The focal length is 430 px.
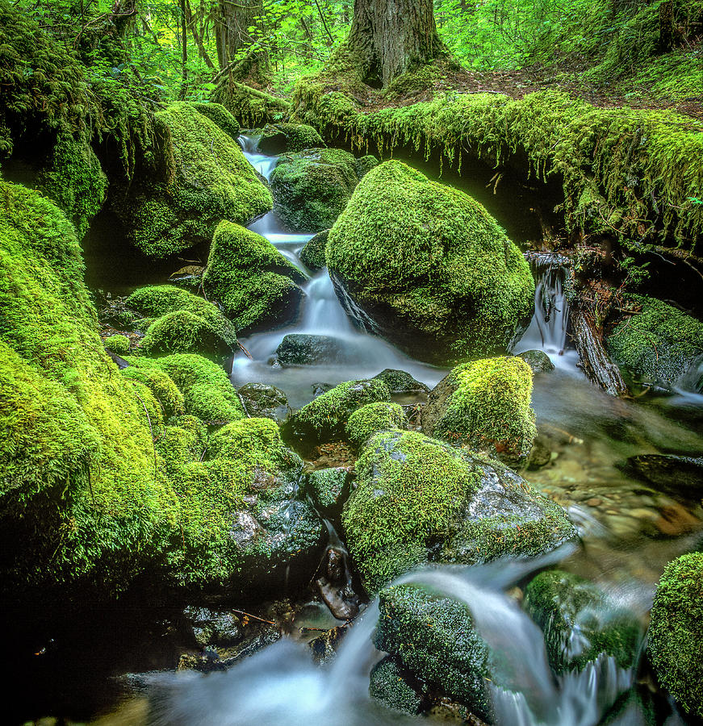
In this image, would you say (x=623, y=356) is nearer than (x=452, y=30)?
Yes

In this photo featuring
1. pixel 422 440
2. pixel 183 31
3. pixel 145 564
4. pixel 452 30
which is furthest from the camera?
pixel 452 30

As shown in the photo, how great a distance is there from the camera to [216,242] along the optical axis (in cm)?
588

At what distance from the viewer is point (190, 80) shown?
10.1 metres

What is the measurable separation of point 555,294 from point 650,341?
52.1 inches

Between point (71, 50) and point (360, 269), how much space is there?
3618 mm

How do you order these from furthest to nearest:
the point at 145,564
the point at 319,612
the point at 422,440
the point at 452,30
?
the point at 452,30, the point at 422,440, the point at 319,612, the point at 145,564

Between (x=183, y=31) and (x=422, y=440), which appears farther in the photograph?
(x=183, y=31)

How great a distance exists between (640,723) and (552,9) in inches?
524

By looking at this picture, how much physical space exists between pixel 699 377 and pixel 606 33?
713cm

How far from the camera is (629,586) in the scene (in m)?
2.54

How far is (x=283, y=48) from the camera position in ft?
34.7

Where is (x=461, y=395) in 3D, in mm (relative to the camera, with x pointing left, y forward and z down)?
(-969, 3752, 289)

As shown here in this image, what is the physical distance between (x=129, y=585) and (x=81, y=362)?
1.09 meters

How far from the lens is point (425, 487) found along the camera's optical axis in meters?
2.68

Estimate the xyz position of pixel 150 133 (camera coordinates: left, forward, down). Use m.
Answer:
(2.46, 5.20, -2.81)

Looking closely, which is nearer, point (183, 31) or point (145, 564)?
point (145, 564)

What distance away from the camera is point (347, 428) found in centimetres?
374

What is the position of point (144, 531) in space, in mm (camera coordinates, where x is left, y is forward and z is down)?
(973, 2002, 796)

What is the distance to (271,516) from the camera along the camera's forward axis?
2.57 m

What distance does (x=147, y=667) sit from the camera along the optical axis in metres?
2.12

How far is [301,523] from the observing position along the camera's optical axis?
2.63 meters

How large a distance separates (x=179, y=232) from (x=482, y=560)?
18.5 feet
